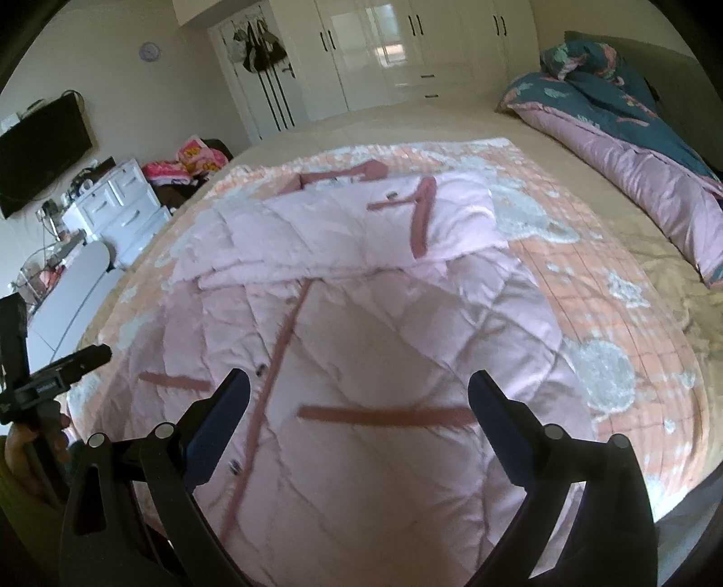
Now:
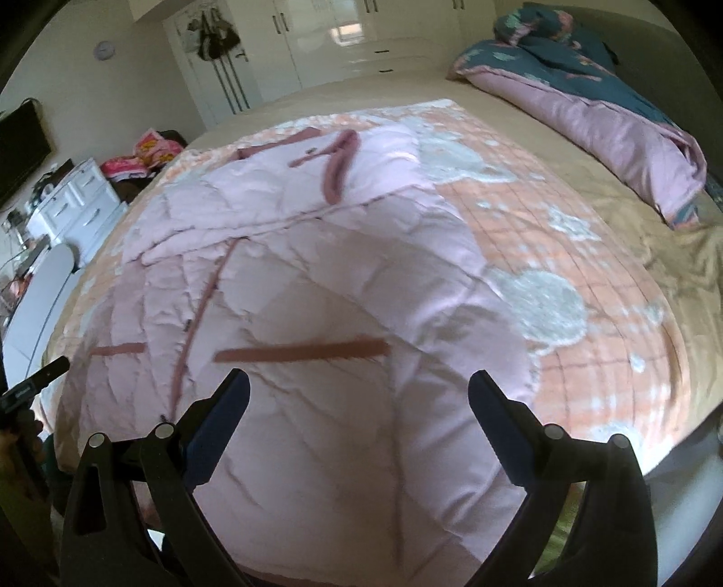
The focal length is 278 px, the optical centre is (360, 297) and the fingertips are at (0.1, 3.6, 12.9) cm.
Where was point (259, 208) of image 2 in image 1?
[339, 252]
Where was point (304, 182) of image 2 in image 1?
[388, 230]
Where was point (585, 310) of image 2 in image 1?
[635, 379]
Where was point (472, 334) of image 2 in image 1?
[555, 409]
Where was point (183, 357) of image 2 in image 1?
[261, 406]
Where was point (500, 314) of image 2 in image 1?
[576, 390]
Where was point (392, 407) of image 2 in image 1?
[483, 471]
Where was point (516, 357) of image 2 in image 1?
[586, 427]
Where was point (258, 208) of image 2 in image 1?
[337, 251]
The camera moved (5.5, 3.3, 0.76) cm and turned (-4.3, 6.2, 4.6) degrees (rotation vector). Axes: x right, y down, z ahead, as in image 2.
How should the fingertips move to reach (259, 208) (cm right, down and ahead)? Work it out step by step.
In image 1: (339, 252)
Lens distortion: too large to triangulate
Depth by eye ~ 30.5 cm
Right of the camera ~ -12.0 cm
Down from the camera ~ -10.6 cm
Offset = (right, down, depth) - fingertips = (-12.0, -10.6, 30.5) - (0.1, 3.6, 12.9) = (-12.1, -14.2, 17.6) cm
Between the fingers? no
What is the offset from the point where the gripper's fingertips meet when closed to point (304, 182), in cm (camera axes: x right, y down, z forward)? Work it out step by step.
In image 1: (388, 230)
Lens distortion: too large to triangulate
Depth by eye ~ 29.3 cm
Right of the camera ~ -6.4 cm
Down from the camera ~ -13.1 cm
Offset = (right, down, depth) - fingertips = (-6.4, -13.1, 29.3) - (0.1, 3.6, 12.9) = (-6.5, -16.7, 16.4) cm
Between the fingers? no
